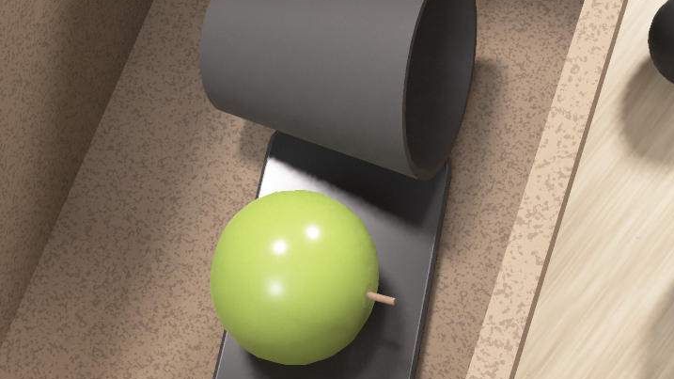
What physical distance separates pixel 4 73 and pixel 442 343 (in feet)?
0.61

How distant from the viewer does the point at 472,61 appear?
480 mm

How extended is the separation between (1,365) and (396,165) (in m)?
0.17

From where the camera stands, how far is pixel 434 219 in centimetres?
46.7

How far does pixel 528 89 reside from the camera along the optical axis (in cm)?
49.0

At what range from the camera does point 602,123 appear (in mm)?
485

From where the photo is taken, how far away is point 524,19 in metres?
0.50

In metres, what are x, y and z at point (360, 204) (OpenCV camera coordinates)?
(0.009, 0.006, 0.472)

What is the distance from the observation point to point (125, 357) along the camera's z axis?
468 mm

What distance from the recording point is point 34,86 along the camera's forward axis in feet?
1.43

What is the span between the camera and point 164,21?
1.689 ft

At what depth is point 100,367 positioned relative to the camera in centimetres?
46.8

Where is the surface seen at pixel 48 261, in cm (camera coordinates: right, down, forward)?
(-11.4, 2.9, 48.4)

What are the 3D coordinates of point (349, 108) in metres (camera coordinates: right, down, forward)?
(0.004, -0.028, 0.425)

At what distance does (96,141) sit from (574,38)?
24.6 centimetres
